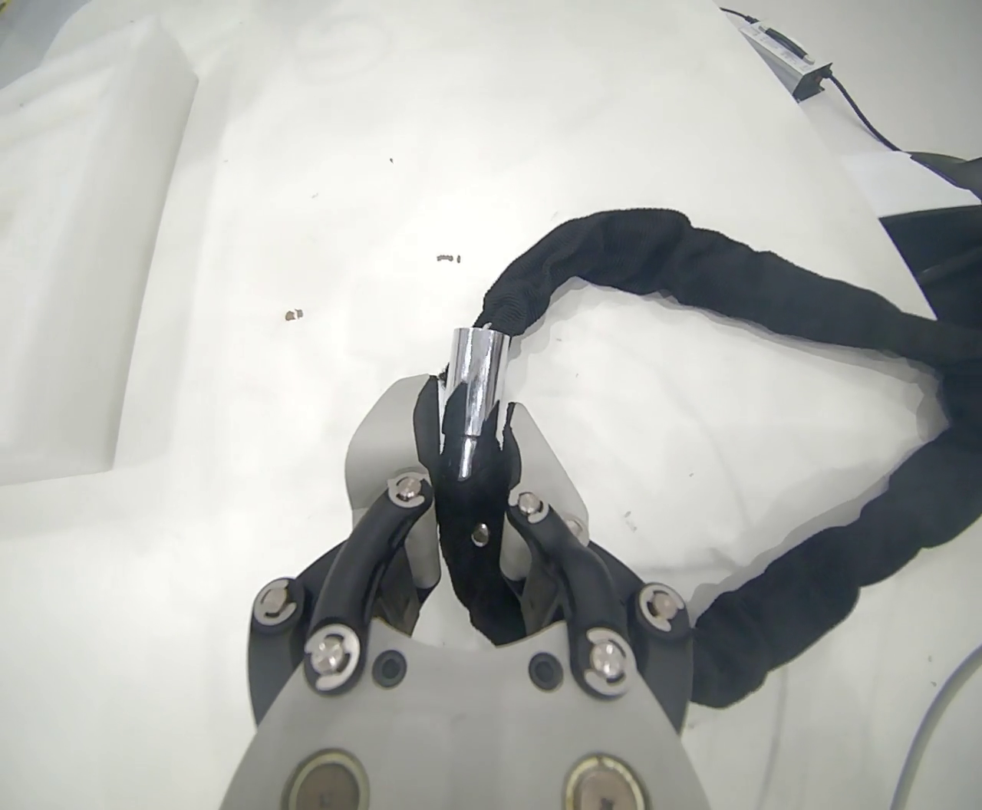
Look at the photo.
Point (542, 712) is 8.4 cm above the table.
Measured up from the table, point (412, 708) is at 8.6 cm.
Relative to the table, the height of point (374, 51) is 0.0 cm.
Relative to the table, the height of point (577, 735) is 8.5 cm.
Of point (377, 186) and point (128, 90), point (128, 90) is higher.
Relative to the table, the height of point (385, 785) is 9.2 cm.
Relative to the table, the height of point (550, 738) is 8.6 cm.
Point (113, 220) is 1.9 cm above the table.
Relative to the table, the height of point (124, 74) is 3.8 cm.
